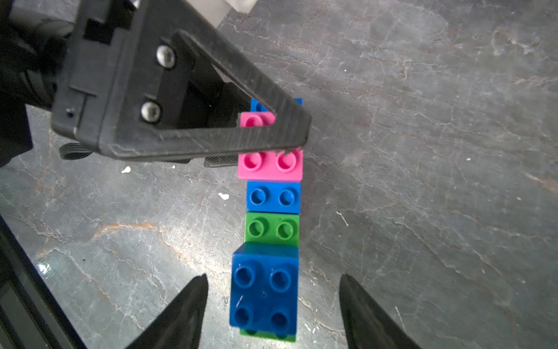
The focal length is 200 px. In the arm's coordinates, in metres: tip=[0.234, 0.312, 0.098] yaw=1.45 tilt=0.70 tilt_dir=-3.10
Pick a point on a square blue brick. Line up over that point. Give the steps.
Square blue brick: at (264, 290)
Spot straight below the gripper: (275, 285)
Offset right in the image ≈ -0.003 m
Offset up in the image ≈ 0.002 m
Image right, in the arm's axes = (cos(yaw), sin(yaw)) = (cos(1.45), sin(1.45)) = (0.121, 0.993)
Image up, in the arm's axes = (-sin(yaw), cos(yaw)) = (-0.993, 0.121)
Move = offset right × image right + offset up × image up = -0.003 × (0.121, 0.993) + 0.002 × (-0.993, 0.121) = (-0.002, -0.003) m
Target = tip + move = (0.234, 0.312) + (-0.002, -0.003) = (0.232, 0.309) m
Length of the move = √((-0.002)² + (-0.003)²) = 0.004 m
Lined up before moving (within 0.02 m)? 0.004 < 0.02, so yes
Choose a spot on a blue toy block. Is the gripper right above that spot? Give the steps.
Blue toy block: at (271, 196)
Spot straight below the gripper: (275, 285)
Offset right in the image ≈ -0.003 m
Offset up in the image ≈ 0.041 m
Image right, in the arm's axes = (cos(yaw), sin(yaw)) = (cos(1.45), sin(1.45)) = (0.121, 0.993)
Image up, in the arm's axes = (-sin(yaw), cos(yaw)) = (-0.993, 0.121)
Move = offset right × image right + offset up × image up = -0.003 × (0.121, 0.993) + 0.041 × (-0.993, 0.121) = (-0.041, 0.002) m
Target = tip + move = (0.234, 0.312) + (-0.041, 0.002) = (0.193, 0.314) m
Length of the move = √((-0.041)² + 0.002²) = 0.041 m
Lined up (within 0.02 m)? 0.041 ≥ 0.02, so no
